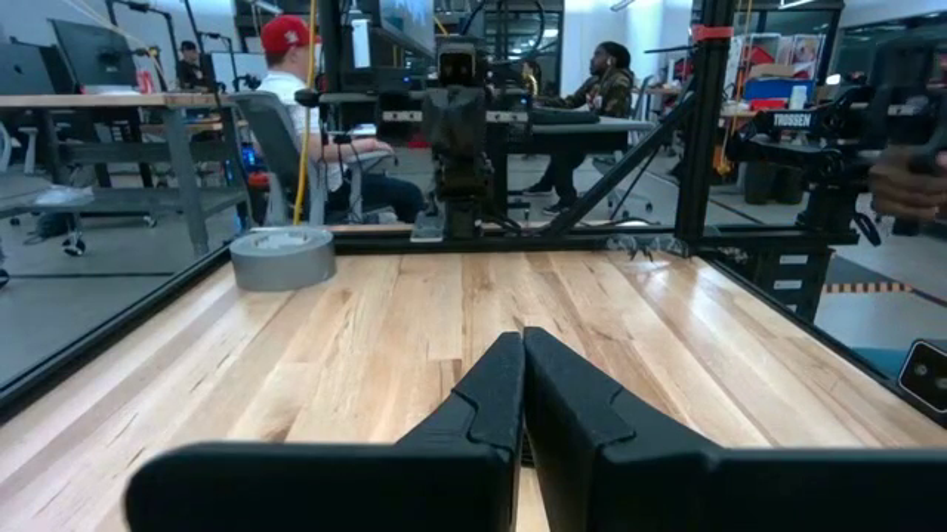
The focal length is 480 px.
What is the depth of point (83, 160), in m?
2.71
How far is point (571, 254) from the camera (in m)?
0.77
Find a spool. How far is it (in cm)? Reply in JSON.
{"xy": [284, 256], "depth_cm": 62.9}
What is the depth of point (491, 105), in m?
0.58
